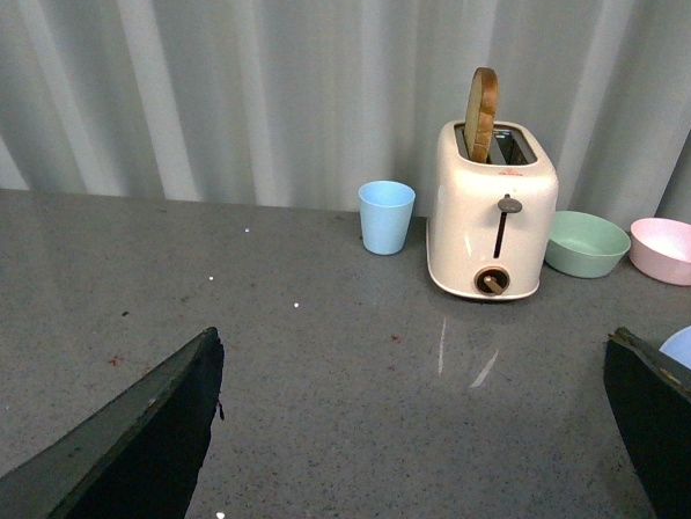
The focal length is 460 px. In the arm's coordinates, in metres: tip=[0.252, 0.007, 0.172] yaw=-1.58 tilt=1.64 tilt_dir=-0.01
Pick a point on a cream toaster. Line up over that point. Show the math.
Cream toaster: at (492, 211)
Spot straight below the gripper: below the image
Gap right in the image ≈ 0.125 m
Gap up in the image ≈ 0.376 m
Image right, in the arm's axes = (cos(yaw), sin(yaw)) = (cos(-1.58), sin(-1.58)) = (-0.009, -1.000)
Image up, in the arm's axes = (-sin(yaw), cos(yaw)) = (1.000, -0.009)
Move = gap right × image right + gap up × image up = 0.125 × (-0.009, -1.000) + 0.376 × (1.000, -0.009) = (0.375, -0.128) m
Goal = tip + move = (0.252, 0.007) + (0.375, -0.128) = (0.627, -0.121) m
Distance to move = √(0.375² + (-0.128)²) = 0.396 m
Lined up to begin with (within 0.02 m)? 0.396 ≥ 0.02, so no
